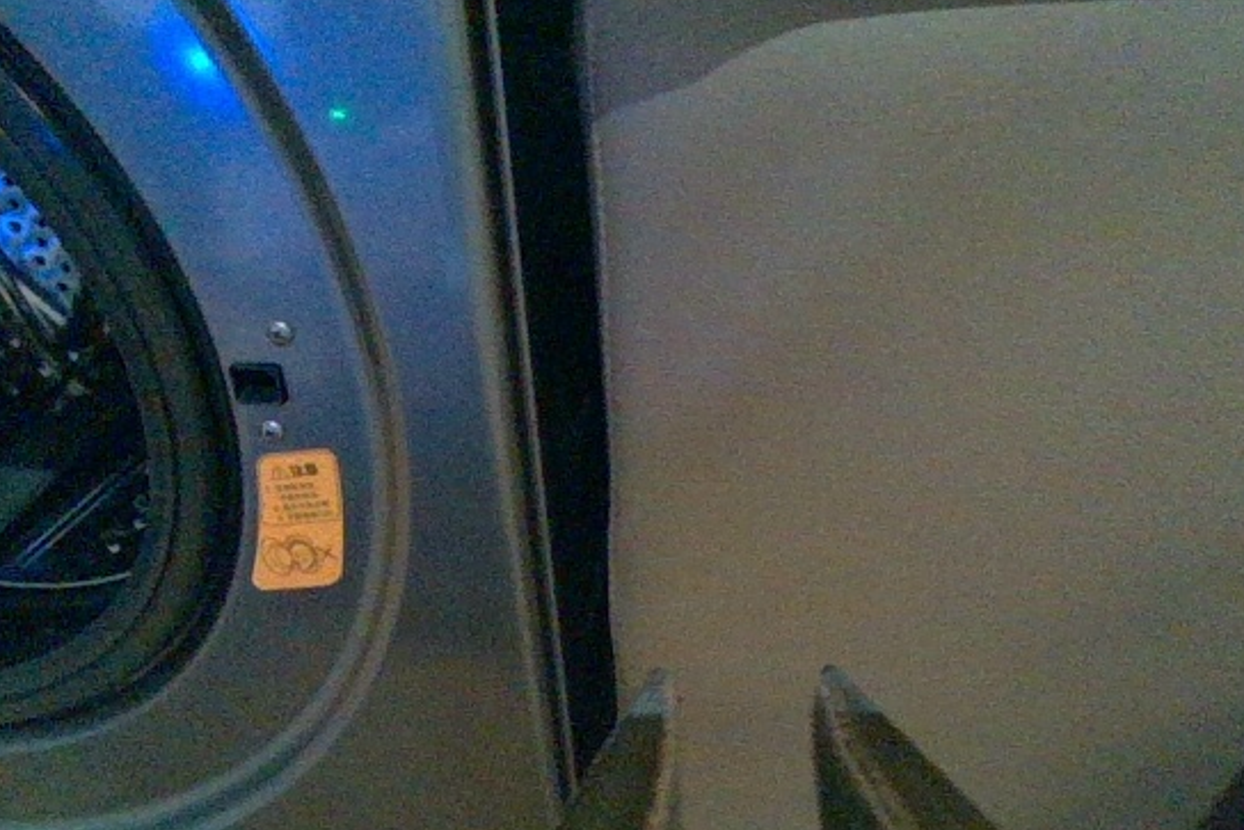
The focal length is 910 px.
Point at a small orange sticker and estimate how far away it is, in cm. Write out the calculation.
Position in the image: (298, 520)
Edge pixels: (257, 520), (344, 520)
Size in the image = 344 − 257 = 87 px
Physical size ≈ 3.5 cm
Distance from the camera = focal length × physical size / size in the image = 910 × 3.5 / 87 = 36.6 cm
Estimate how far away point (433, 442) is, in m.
0.33
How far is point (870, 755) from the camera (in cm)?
8.3
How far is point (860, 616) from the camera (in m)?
0.37
